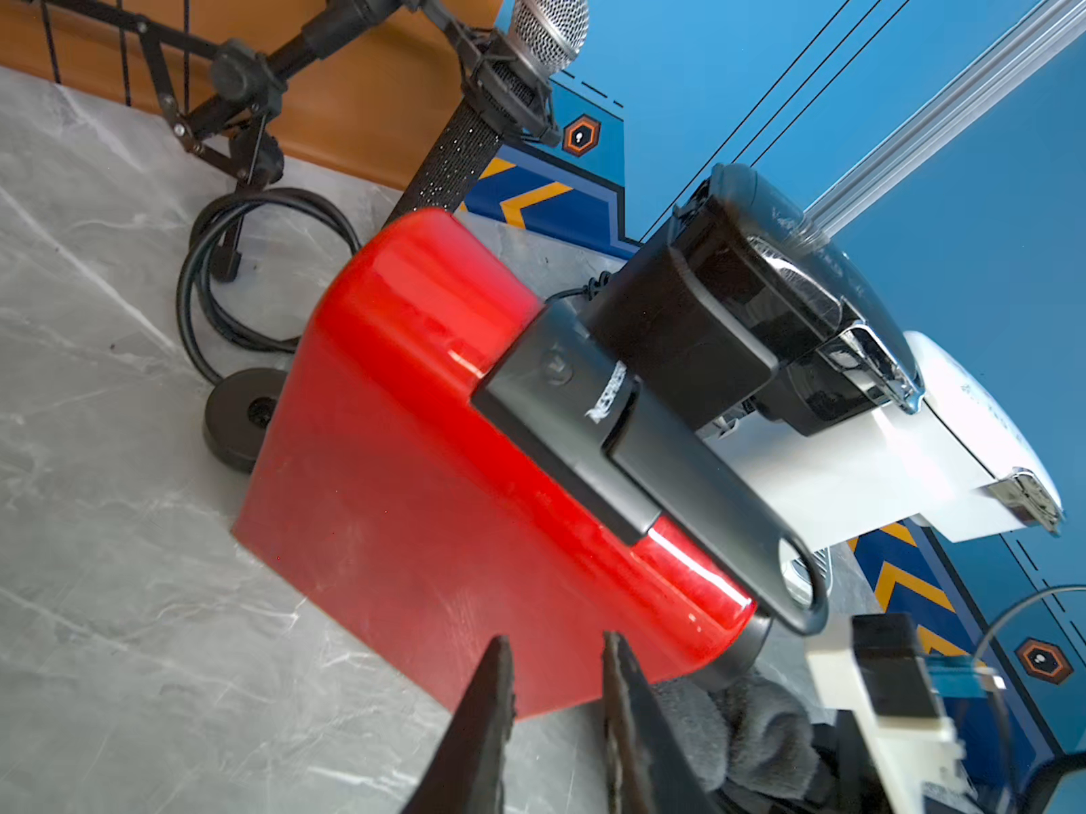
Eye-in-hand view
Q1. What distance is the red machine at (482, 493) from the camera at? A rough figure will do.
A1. 0.16 metres.

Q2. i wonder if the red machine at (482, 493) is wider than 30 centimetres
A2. No.

